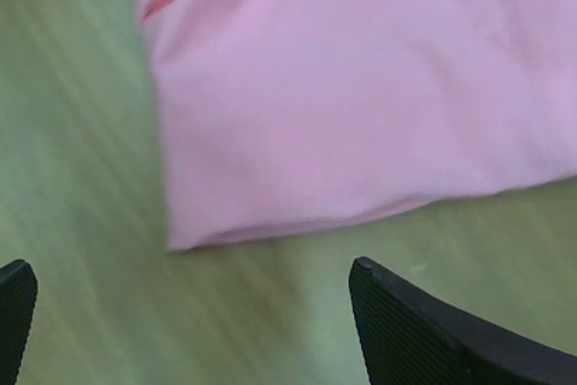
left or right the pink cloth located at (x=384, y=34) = Right
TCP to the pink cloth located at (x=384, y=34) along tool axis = 144 mm
